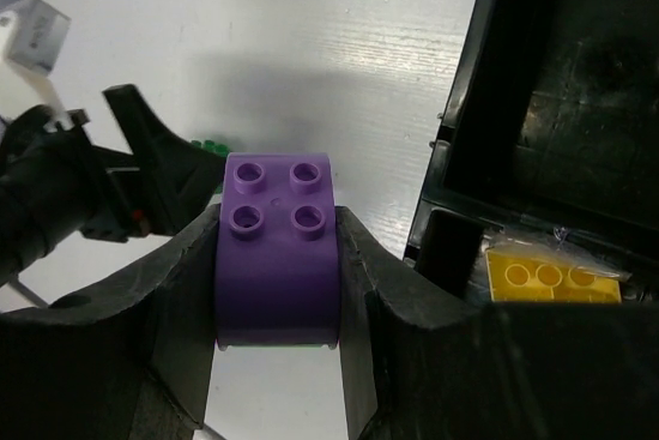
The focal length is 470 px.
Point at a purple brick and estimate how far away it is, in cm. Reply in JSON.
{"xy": [278, 258], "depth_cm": 12.2}
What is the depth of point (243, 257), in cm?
12.2
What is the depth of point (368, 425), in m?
0.072
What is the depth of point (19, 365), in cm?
4.4
